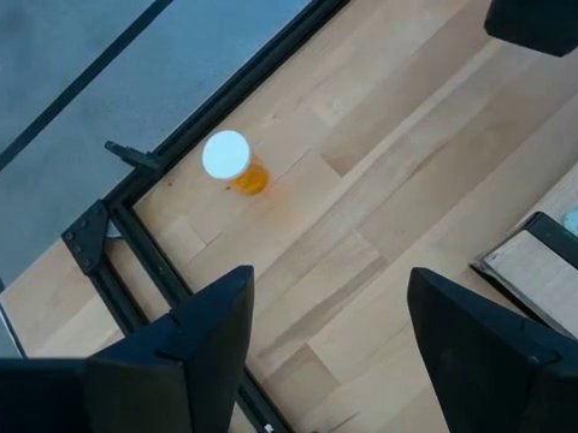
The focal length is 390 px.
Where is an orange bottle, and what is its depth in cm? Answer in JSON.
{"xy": [234, 164], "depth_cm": 34.4}
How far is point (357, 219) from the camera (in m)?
0.374
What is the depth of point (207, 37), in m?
1.536
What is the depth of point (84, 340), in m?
0.418
